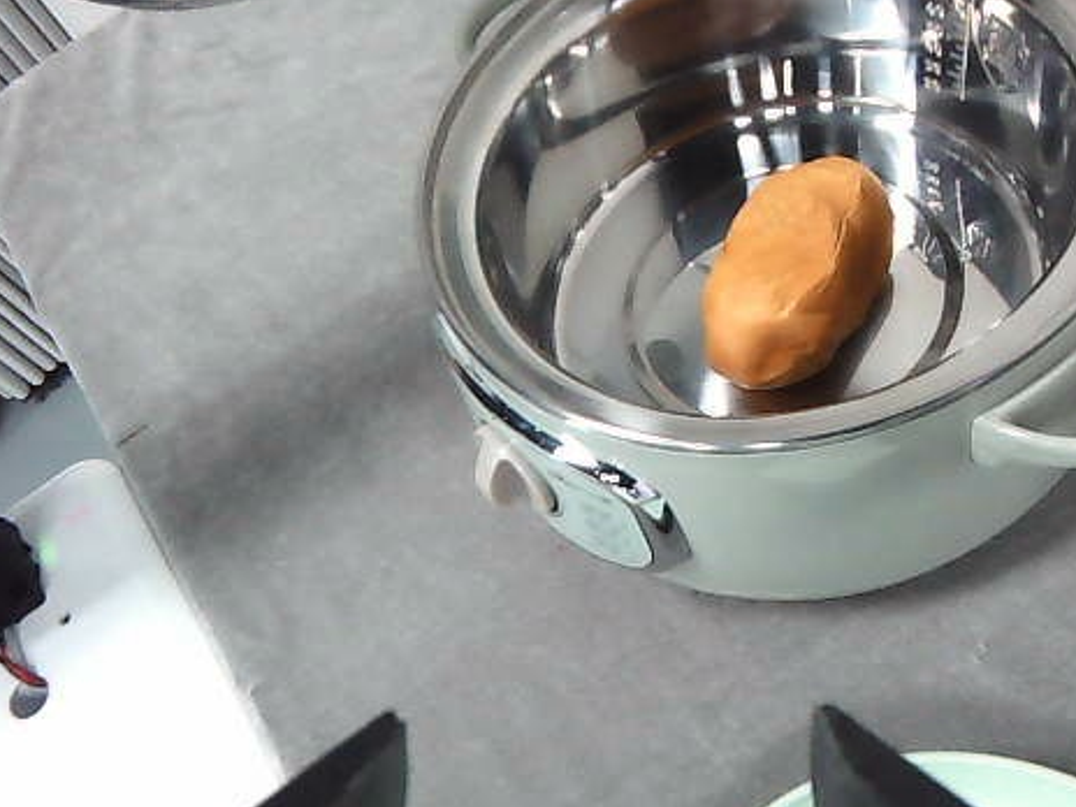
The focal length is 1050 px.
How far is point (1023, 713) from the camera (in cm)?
37.0
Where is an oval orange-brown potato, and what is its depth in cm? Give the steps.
Location: (798, 274)
Edges: (741, 386), (854, 160)
Size in the image = sqrt((854 - 741)^2 + (386 - 160)^2) = 253 px
Real size: about 9.0 cm
Distance = focal length * real size / size in the image = 1050 * 9.0 / 253 = 37.4 cm
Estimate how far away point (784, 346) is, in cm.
36.2
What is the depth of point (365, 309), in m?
0.530
